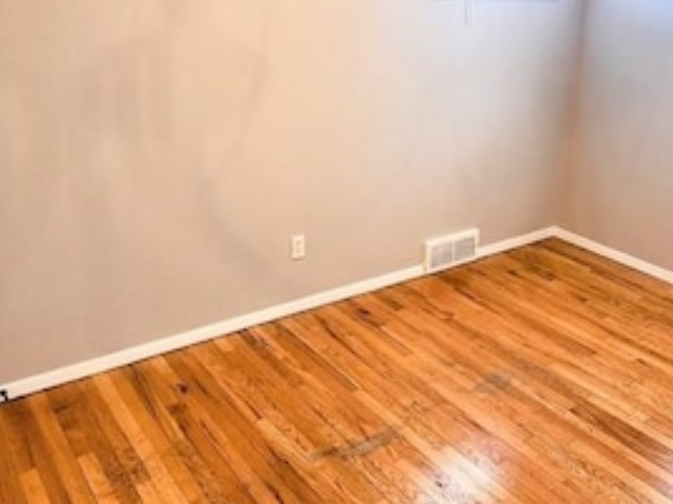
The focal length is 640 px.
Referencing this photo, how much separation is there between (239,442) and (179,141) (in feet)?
3.94

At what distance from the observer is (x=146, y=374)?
275 centimetres

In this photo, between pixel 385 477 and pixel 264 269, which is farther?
pixel 264 269

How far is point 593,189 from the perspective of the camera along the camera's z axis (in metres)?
3.77

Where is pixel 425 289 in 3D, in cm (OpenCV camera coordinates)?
(51, 21, 343)

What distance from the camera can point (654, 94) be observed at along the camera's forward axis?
10.9 ft

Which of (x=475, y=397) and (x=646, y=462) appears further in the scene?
(x=475, y=397)

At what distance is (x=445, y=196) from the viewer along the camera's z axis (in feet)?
11.6

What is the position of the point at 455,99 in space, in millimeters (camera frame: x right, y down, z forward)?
(654, -803, 3333)

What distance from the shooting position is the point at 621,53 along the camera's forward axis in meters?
3.44

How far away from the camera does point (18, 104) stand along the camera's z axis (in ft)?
7.62

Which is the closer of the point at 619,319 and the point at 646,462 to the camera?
the point at 646,462

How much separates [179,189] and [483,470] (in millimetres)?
1630

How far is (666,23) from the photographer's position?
10.5ft

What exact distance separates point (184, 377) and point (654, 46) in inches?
114

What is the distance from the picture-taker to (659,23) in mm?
3222

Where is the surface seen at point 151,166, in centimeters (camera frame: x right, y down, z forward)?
(-70, -33, 262)

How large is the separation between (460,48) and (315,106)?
2.93ft

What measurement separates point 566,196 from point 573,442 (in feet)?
7.01

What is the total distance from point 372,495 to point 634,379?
129 cm

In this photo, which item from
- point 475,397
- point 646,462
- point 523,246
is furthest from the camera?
point 523,246

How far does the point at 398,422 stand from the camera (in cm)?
239

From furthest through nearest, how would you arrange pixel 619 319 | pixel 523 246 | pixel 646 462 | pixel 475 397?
pixel 523 246 → pixel 619 319 → pixel 475 397 → pixel 646 462
